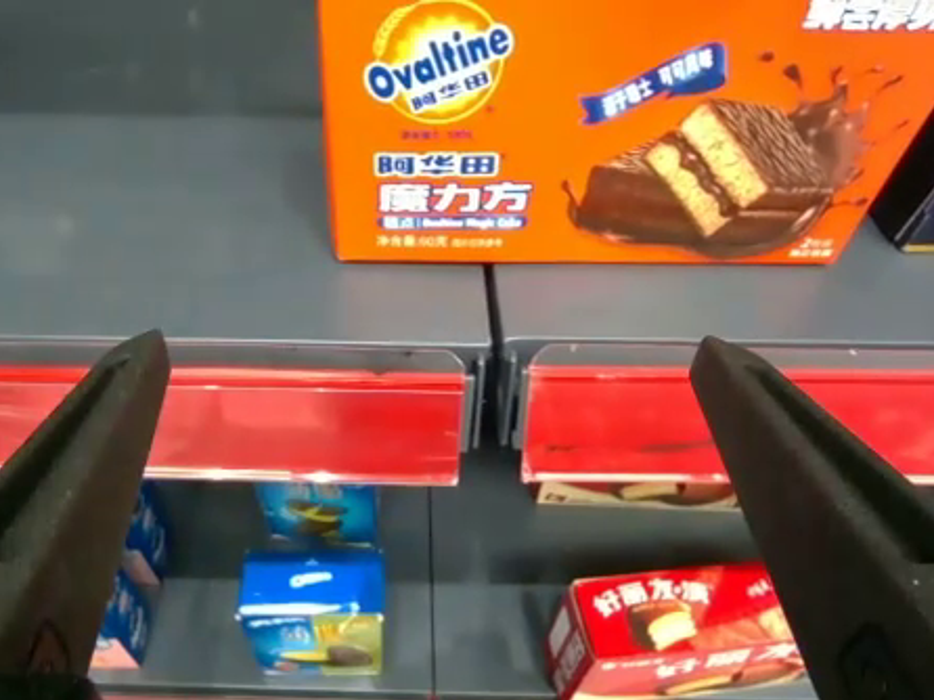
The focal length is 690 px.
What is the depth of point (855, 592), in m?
0.082
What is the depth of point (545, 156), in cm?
20.4
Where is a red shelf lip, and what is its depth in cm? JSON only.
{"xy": [260, 422], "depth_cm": 21.6}
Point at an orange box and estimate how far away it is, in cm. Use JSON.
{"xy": [560, 128], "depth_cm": 19.8}
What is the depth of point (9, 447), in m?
0.229
